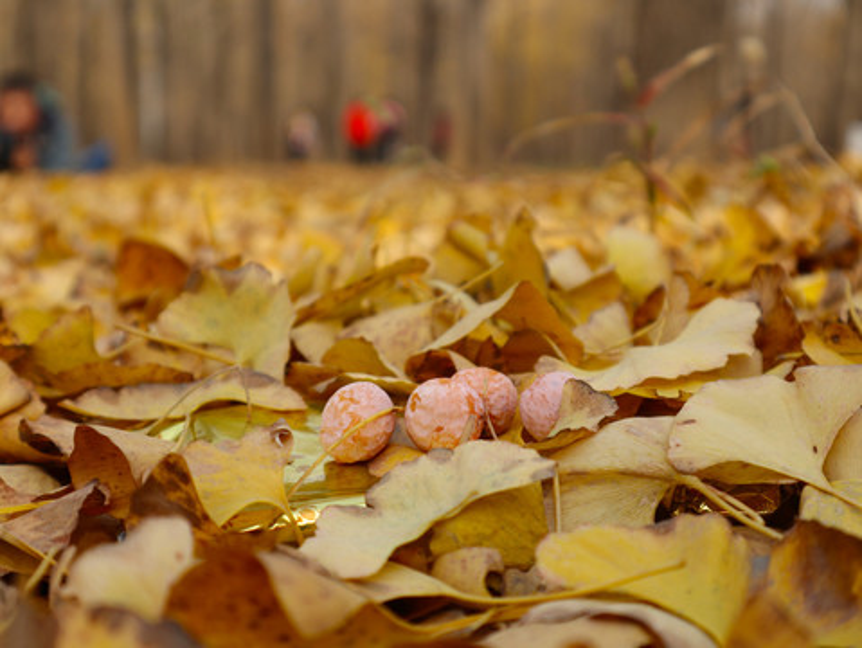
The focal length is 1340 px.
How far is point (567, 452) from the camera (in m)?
0.40
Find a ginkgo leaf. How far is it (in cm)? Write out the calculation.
Location: (418, 503)
Endpoints: (306, 555), (533, 450)
Apparent size = √((533 − 306)² + (555 − 450)²) = 250 px
Actual size ≈ 6.9 cm
Distance = focal length × actual size ÷ apparent size = 1340 × 6.9 ÷ 250 = 37.0 cm
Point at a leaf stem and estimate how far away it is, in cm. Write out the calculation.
Location: (175, 344)
Endpoints: (114, 324), (234, 362)
Apparent size = √((234 − 114)² + (362 − 324)²) = 126 px
Actual size ≈ 4.6 cm
Distance = focal length × actual size ÷ apparent size = 1340 × 4.6 ÷ 126 = 48.9 cm
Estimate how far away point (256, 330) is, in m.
0.50
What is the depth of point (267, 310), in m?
0.50
